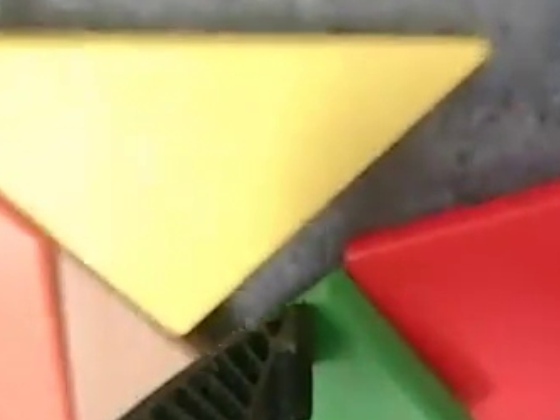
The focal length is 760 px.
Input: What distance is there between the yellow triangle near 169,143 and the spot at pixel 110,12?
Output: 22 millimetres
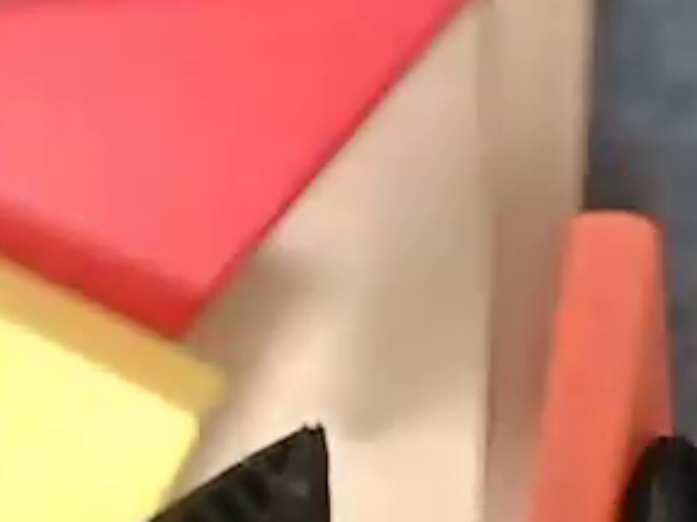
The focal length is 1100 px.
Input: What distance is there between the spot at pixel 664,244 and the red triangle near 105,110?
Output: 64 millimetres
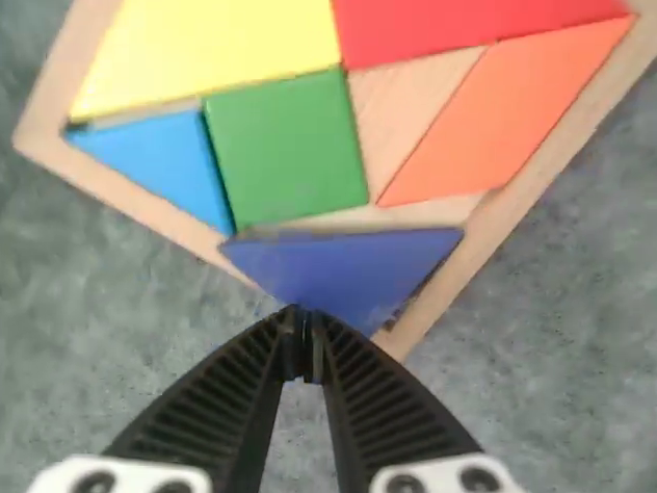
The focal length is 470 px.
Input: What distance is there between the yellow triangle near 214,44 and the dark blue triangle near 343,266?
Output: 66 millimetres
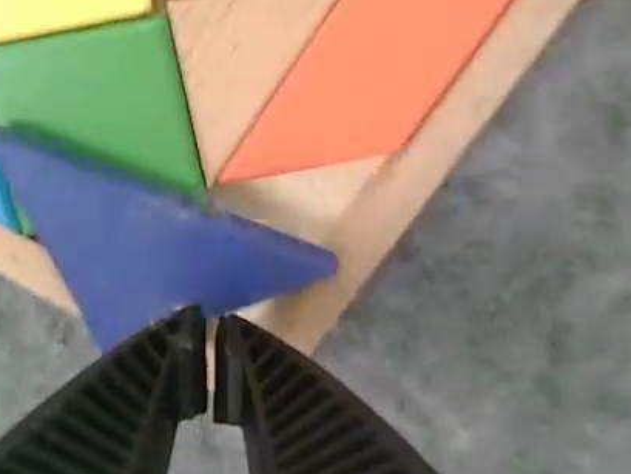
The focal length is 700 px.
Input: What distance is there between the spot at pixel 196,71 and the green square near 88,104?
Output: 22 millimetres
